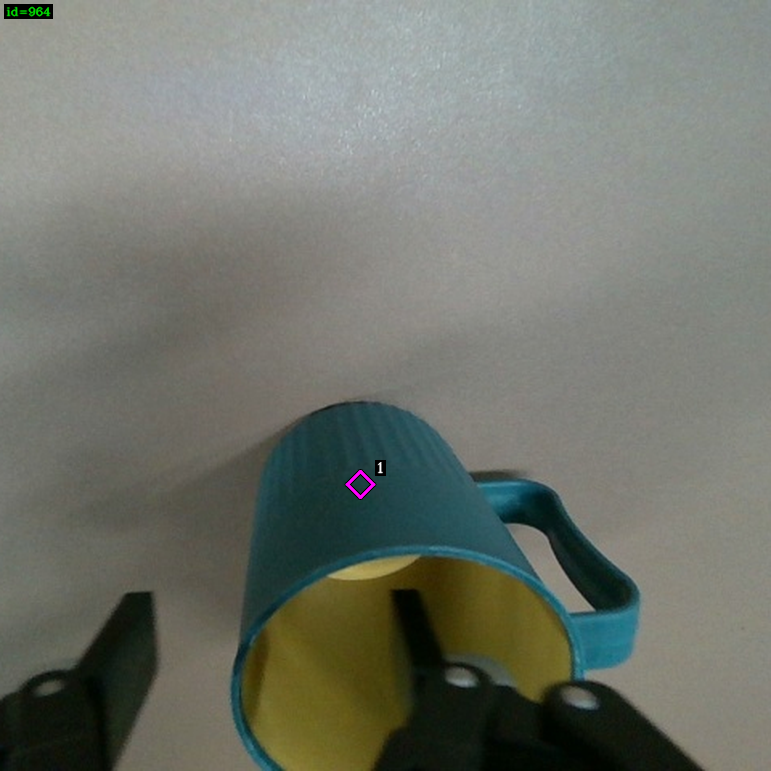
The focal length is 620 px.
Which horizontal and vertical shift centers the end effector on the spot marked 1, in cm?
2.3 to the right; 3.4 up

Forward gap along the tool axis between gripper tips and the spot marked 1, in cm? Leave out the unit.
0.5

